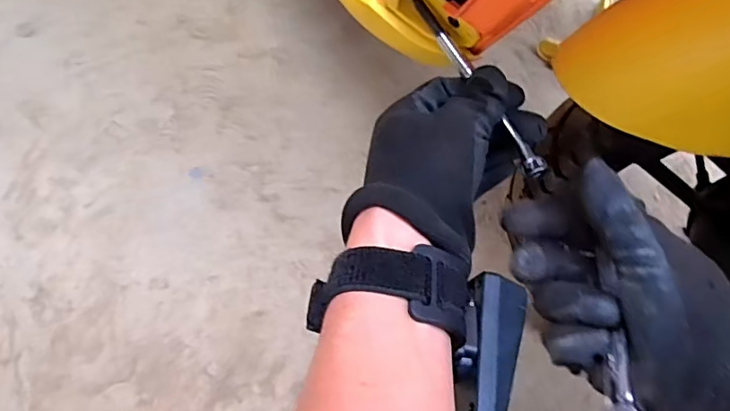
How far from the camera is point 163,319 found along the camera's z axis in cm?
54.0

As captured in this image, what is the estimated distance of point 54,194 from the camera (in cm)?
56.9

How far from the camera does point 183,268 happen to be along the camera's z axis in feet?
1.800

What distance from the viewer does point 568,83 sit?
29.8 cm

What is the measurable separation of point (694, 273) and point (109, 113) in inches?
22.13

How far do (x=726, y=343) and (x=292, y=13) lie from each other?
20.85 inches

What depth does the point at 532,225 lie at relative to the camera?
0.316 m

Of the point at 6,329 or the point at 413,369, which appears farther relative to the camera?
the point at 6,329

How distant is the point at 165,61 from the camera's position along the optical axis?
606mm

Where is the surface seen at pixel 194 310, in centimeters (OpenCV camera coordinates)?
(-16.6, 10.2, 54.0)

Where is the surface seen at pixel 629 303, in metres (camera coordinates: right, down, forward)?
(0.128, 0.048, 0.262)

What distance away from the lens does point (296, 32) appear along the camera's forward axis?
0.613m

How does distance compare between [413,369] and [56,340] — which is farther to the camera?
[56,340]

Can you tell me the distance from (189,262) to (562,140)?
378 millimetres

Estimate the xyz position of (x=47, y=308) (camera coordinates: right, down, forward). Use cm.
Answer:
(-30.9, 10.0, 54.6)

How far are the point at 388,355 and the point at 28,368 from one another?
1.556ft

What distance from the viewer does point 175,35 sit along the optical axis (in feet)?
2.023

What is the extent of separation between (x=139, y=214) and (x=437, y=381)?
0.440 metres

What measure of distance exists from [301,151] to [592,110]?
34.9 centimetres

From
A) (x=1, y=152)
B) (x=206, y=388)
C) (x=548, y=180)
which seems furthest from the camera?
(x=1, y=152)

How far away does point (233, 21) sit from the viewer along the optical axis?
619 mm

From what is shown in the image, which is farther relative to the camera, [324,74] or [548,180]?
[324,74]

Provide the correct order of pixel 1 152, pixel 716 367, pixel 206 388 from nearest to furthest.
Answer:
pixel 716 367 < pixel 206 388 < pixel 1 152
